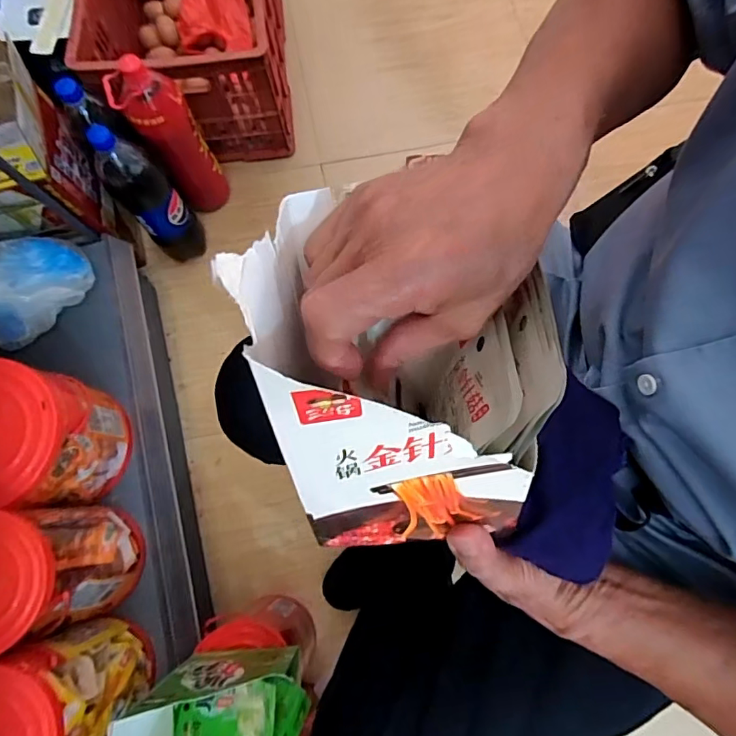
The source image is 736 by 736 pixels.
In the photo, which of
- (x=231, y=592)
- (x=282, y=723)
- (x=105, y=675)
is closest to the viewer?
(x=282, y=723)

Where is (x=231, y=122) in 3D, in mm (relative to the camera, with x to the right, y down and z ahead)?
(-247, -455, 932)

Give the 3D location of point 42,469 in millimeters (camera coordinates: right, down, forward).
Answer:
(-341, 106, 562)

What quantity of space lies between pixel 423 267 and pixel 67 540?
0.629 meters

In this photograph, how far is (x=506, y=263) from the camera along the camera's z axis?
198 millimetres

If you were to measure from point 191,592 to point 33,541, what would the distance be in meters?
0.311

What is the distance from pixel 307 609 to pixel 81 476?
0.395m

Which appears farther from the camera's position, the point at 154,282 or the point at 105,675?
the point at 154,282

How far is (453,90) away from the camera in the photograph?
3.410ft

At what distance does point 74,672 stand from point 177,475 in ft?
1.026

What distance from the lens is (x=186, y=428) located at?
0.890 meters

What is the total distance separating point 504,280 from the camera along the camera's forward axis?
8.01 inches

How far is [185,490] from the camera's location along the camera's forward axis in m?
0.819

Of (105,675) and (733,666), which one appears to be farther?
(105,675)

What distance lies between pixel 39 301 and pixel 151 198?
8.83 inches

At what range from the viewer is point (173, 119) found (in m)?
0.784

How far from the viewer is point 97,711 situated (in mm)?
534

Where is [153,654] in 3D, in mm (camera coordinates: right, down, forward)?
(-255, 345, 634)

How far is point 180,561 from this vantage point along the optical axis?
2.501ft

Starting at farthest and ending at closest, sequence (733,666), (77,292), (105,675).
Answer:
(77,292) > (105,675) > (733,666)

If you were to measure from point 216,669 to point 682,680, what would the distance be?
18.29 inches

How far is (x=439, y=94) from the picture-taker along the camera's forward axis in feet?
3.402

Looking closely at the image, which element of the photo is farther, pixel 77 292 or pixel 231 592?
pixel 231 592
